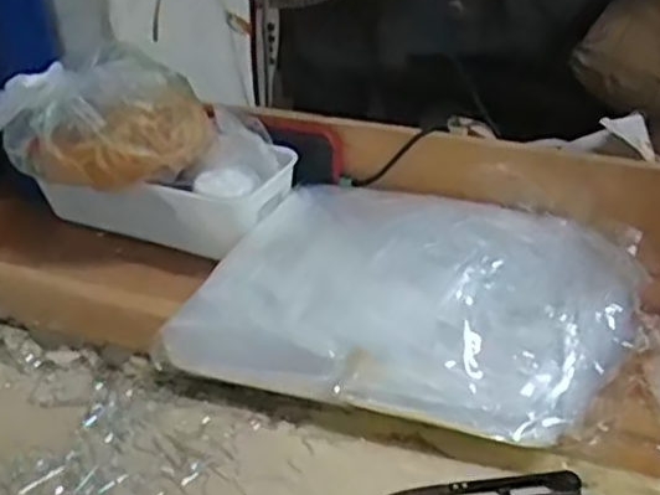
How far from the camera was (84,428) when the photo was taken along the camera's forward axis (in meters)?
0.494

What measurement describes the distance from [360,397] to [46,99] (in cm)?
30.9

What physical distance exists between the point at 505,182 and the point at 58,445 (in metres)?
0.340

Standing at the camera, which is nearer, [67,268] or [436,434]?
[436,434]

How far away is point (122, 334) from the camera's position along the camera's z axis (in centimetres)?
56.7

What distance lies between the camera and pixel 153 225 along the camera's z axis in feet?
2.110

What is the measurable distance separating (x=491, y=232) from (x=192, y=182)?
0.222m

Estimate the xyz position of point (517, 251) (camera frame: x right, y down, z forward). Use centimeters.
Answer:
(11.9, 0.2, 51.9)

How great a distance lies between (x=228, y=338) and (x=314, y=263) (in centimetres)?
7.0

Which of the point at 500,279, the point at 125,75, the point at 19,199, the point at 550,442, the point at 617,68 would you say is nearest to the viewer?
the point at 550,442

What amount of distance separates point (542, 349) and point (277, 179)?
0.857 feet

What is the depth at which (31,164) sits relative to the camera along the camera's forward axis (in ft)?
2.052

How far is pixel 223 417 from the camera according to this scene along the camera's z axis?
19.59 inches

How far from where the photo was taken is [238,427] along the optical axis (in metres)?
0.489

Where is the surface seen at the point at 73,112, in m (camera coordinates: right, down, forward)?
(-0.169, -0.089, 0.583)

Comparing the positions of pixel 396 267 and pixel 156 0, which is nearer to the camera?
pixel 396 267

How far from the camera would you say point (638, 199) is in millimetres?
543

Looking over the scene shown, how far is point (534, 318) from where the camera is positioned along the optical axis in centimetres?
47.0

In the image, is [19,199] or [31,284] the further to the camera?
[19,199]

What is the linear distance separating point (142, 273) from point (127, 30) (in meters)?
0.204

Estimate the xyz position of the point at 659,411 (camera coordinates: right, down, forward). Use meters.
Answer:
(0.194, 0.096, 0.469)

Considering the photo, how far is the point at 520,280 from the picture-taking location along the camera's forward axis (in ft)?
1.627

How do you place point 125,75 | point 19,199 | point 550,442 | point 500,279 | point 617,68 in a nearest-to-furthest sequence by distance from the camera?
point 550,442 < point 500,279 < point 125,75 < point 19,199 < point 617,68
